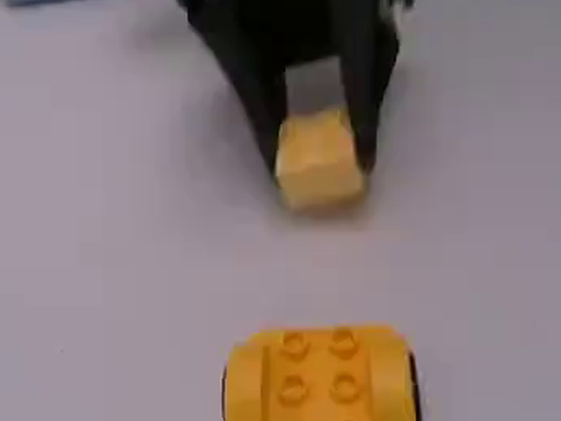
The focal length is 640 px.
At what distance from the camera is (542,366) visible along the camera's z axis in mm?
215

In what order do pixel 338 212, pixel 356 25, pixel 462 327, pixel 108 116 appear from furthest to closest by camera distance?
pixel 108 116
pixel 338 212
pixel 356 25
pixel 462 327

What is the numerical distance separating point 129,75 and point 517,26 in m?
0.230

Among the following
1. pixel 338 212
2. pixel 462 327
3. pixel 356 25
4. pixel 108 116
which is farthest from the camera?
pixel 108 116

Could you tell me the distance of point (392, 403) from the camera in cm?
18.5

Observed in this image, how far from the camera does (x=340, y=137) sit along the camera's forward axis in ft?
0.841

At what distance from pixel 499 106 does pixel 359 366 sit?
0.562ft

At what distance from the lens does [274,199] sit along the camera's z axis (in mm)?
291

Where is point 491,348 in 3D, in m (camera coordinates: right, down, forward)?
(0.073, 0.048, 0.222)

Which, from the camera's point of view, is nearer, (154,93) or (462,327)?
(462,327)

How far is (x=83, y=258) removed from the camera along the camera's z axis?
0.934ft

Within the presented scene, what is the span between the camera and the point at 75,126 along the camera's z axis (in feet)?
1.178

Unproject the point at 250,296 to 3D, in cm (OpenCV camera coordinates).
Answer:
(-1.2, 3.4, 25.5)

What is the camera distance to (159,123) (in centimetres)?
34.9

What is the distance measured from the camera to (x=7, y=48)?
0.442m

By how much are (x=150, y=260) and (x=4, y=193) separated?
0.105 meters

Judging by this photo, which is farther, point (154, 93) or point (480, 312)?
point (154, 93)

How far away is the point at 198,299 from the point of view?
0.258 m

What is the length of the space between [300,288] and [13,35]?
326 mm

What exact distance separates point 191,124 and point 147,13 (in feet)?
0.474

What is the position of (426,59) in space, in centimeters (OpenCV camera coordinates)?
(8.1, -8.4, 35.2)

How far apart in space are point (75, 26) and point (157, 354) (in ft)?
0.963

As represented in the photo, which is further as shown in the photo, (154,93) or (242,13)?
(154,93)
